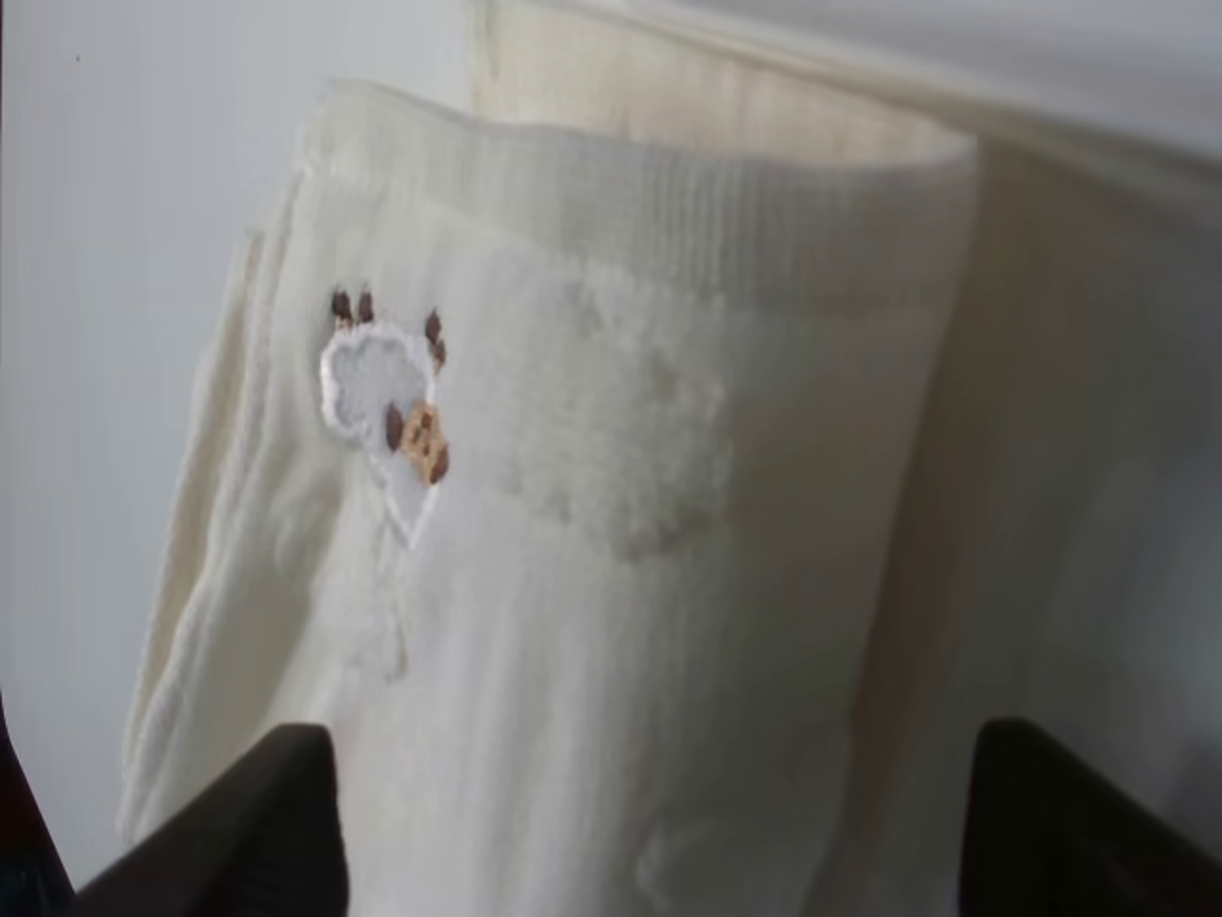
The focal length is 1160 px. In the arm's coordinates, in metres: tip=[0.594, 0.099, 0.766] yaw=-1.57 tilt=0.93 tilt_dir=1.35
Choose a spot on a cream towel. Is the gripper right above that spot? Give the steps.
Cream towel: at (631, 575)
Going straight down, the gripper lands at: (639, 751)
Offset right in the image ≈ 0.000 m
Offset up in the image ≈ 0.019 m
Image right, in the arm's axes = (cos(yaw), sin(yaw)) = (cos(-1.57), sin(-1.57)) = (0.001, -1.000)
Image up, in the arm's axes = (-sin(yaw), cos(yaw)) = (1.000, 0.001)
Move = offset right · image right + offset up · image up = 0.000 · (0.001, -1.000) + 0.019 · (1.000, 0.001) = (0.019, 0.000) m
Target = tip + move = (0.594, 0.099) + (0.019, 0.000) = (0.613, 0.099) m
Distance to move = √(0.019² + 0.000²) = 0.019 m
Lined up (within 0.02 m)? 0.019 < 0.02, so yes
